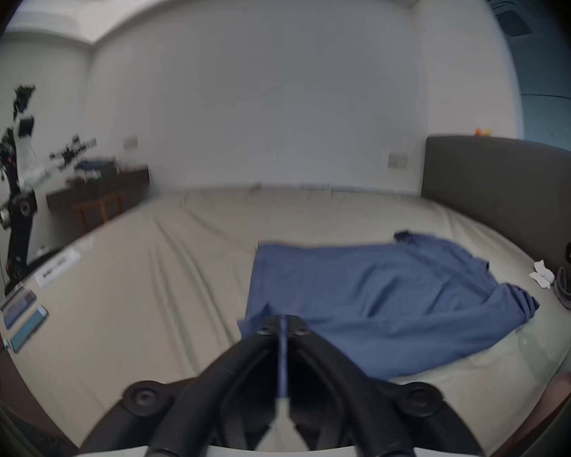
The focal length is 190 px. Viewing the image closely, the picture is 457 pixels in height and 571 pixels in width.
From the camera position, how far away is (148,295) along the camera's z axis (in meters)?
0.324

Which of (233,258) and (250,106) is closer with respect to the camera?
(233,258)

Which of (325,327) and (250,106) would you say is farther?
(250,106)

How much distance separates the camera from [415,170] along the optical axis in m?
1.310

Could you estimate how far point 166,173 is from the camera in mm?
1357

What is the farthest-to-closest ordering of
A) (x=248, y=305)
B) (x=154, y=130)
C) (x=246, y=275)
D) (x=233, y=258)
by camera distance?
1. (x=154, y=130)
2. (x=233, y=258)
3. (x=246, y=275)
4. (x=248, y=305)

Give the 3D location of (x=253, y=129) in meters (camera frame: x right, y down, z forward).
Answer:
(-0.219, -0.693, 1.246)

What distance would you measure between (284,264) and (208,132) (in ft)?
4.104

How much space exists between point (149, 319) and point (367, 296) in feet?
1.342

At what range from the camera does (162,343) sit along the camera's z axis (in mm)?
229

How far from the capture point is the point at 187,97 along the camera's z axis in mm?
1133

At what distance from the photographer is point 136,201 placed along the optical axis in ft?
4.729

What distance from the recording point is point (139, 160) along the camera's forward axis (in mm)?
1306

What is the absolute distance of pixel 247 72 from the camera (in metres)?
1.081

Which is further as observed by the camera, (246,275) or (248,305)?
(246,275)

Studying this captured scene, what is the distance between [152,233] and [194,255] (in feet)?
0.902

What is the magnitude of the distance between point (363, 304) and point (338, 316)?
0.060 m

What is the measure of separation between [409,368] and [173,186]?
5.612ft

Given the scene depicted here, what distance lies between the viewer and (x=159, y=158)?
4.289 feet

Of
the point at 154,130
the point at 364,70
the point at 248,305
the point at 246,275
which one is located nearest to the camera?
the point at 248,305

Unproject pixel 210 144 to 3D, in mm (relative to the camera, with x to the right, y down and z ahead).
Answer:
(-543, -618, 1281)

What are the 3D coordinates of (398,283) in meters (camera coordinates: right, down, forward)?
(0.249, 0.120, 0.372)

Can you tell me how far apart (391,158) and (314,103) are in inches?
27.42
